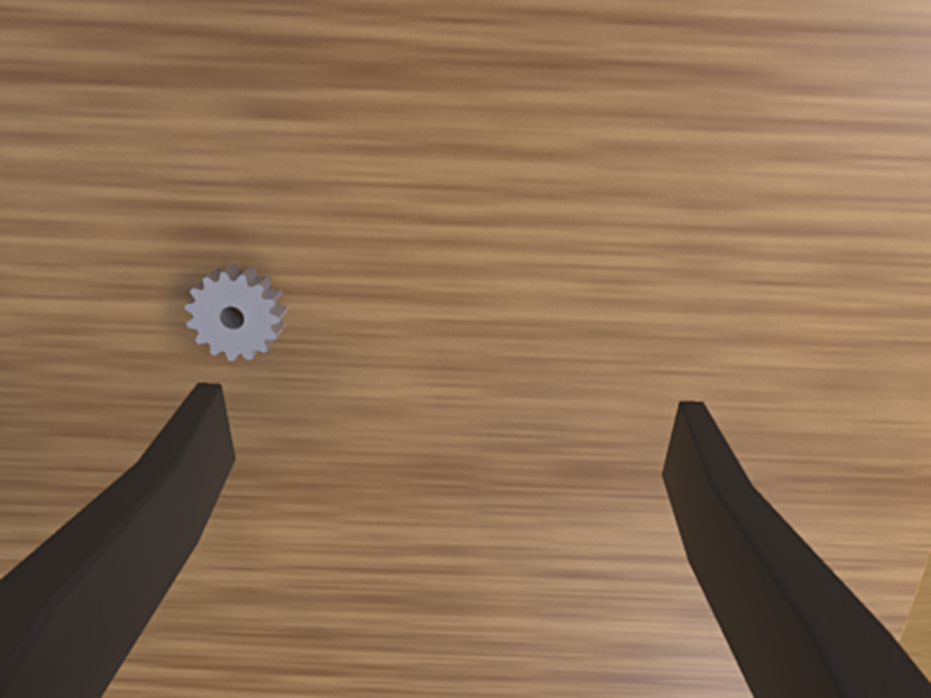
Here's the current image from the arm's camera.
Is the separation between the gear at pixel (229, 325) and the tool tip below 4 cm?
No.
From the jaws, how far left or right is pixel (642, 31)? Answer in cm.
3.9 cm right.
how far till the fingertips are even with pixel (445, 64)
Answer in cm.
7.2 cm.
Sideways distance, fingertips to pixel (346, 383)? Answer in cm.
2.9 cm left.
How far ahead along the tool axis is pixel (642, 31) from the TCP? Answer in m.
0.074 m.
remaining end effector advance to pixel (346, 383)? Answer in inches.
2.3 in.
